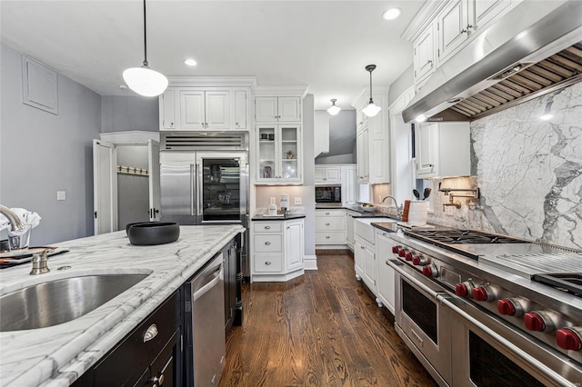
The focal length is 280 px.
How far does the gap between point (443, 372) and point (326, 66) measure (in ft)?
10.7

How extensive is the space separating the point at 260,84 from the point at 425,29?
2265 millimetres

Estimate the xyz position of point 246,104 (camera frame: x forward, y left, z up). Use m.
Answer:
(3.80, 0.61, 1.24)

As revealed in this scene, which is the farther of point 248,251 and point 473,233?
point 248,251

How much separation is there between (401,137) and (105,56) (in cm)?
383

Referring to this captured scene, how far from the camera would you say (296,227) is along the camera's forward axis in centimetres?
391

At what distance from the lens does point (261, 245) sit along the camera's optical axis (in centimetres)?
374

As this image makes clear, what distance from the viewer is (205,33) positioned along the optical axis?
2.71 meters

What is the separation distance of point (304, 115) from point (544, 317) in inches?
155

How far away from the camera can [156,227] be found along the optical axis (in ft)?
5.03

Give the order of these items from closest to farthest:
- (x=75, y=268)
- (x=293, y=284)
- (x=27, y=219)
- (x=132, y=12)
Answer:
1. (x=75, y=268)
2. (x=27, y=219)
3. (x=132, y=12)
4. (x=293, y=284)

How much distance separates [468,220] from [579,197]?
0.88m

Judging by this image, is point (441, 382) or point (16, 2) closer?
point (441, 382)

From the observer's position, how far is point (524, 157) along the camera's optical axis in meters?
1.73

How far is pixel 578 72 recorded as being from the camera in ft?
4.41

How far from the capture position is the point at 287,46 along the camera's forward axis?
2.98 m

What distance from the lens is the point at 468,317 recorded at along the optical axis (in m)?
1.27

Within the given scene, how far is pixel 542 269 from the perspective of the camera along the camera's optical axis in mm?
1078

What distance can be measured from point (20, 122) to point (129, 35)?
1656 millimetres

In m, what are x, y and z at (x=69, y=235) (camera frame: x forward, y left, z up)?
(3.79, 3.05, -0.58)

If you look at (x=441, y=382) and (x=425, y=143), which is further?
(x=425, y=143)

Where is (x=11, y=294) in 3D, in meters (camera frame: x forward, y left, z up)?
(0.87, 0.89, -0.32)

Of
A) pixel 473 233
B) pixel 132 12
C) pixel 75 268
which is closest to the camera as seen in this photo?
pixel 75 268
